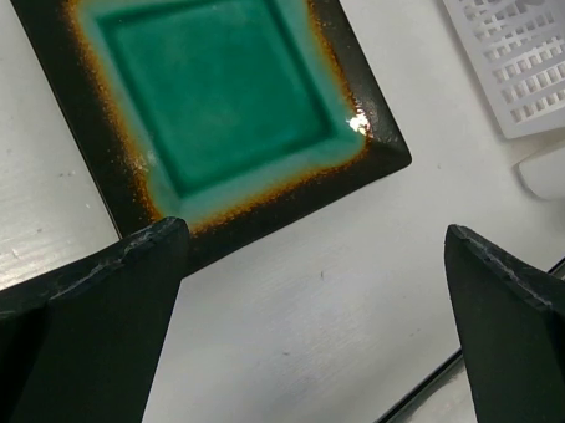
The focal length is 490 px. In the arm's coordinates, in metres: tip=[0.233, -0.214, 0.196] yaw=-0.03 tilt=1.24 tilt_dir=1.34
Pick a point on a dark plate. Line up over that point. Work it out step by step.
Dark plate: at (220, 98)
Going straight down, the gripper lands at: (182, 281)
Offset right in the image ≈ 0.009 m
Offset up in the image ≈ 0.114 m
Image right, in the arm's axes = (cos(yaw), sin(yaw)) = (cos(-0.03), sin(-0.03)) = (1.000, -0.030)
Image up, in the arm's axes = (-sin(yaw), cos(yaw)) = (0.030, 1.000)
Move = offset right * image right + offset up * image up = 0.009 * (1.000, -0.030) + 0.114 * (0.030, 1.000) = (0.012, 0.114) m
Target = tip + move = (0.233, -0.214) + (0.012, 0.114) = (0.245, -0.100) m
Length of the move = sqrt(0.012^2 + 0.114^2) = 0.115 m
Already lined up (within 0.02 m)? 0.115 >= 0.02, so no
